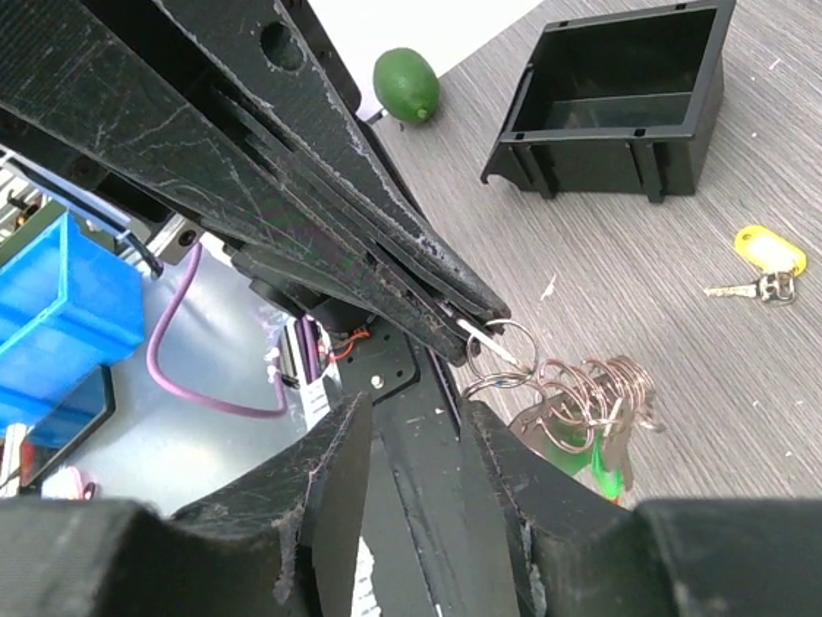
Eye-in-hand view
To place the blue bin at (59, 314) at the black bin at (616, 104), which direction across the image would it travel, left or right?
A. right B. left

A. right

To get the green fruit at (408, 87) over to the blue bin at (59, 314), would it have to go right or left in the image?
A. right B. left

B. left

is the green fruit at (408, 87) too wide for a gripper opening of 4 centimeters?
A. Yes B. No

A. Yes

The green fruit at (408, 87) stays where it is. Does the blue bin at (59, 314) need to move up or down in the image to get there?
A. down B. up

B. up

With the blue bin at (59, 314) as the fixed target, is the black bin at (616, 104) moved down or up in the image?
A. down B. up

A. down

